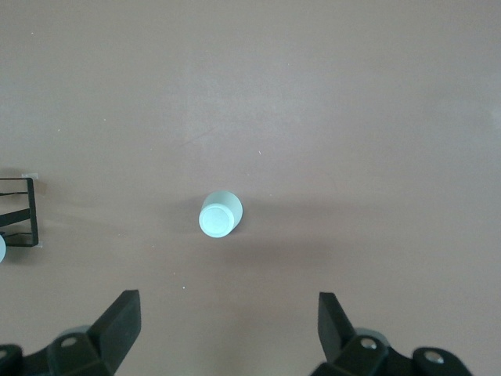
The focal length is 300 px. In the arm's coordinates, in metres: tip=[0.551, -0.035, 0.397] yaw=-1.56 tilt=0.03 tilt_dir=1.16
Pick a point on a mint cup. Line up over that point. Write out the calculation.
Mint cup: pixel (221, 211)
Spot straight below the gripper: (250, 199)
Offset right in the image ~ -0.044 m
Offset up in the image ~ -0.009 m
Image right, in the arm's axes = (cos(yaw), sin(yaw)) = (cos(-1.56), sin(-1.56)) = (0.011, -1.000)
Image up, in the arm's axes = (-sin(yaw), cos(yaw)) = (1.000, 0.011)
Move = offset right * image right + offset up * image up = -0.044 * (0.011, -1.000) + (-0.009) * (1.000, 0.011) = (-0.009, 0.044) m
Goal = tip + move = (0.551, -0.035) + (-0.009, 0.044) = (0.542, 0.009) m
Distance to move = sqrt((-0.009)**2 + 0.044**2) = 0.045 m
Lined up to begin with (within 0.02 m)? 0.045 >= 0.02, so no
